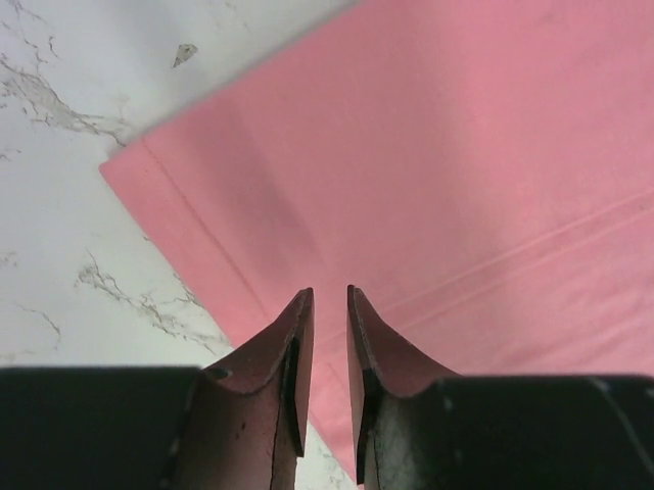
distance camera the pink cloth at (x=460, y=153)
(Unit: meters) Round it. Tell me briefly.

Measured from the camera, the pink cloth at (x=460, y=153) is 0.17 m away.

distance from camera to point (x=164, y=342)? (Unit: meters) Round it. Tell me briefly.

Seen from the camera, point (x=164, y=342) lies at a depth of 0.21 m.

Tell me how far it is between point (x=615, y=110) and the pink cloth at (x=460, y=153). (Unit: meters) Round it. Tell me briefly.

The estimated distance from the pink cloth at (x=460, y=153) to point (x=615, y=110) is 0.06 m.

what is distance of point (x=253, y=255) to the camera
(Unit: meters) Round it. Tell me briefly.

The estimated depth of point (x=253, y=255) from the camera is 0.19 m.

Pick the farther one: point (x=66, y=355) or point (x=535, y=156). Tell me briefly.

Checking point (x=66, y=355) against point (x=535, y=156), the farther from the camera turns out to be point (x=66, y=355).

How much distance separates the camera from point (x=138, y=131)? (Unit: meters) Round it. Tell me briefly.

Point (x=138, y=131) is at a depth of 0.17 m.

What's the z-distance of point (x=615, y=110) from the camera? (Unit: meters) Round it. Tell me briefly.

The camera sees point (x=615, y=110) at a depth of 0.16 m.

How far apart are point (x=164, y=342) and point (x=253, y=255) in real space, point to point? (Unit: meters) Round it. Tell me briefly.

The direct distance between point (x=164, y=342) and point (x=253, y=255) works out to 0.07 m.

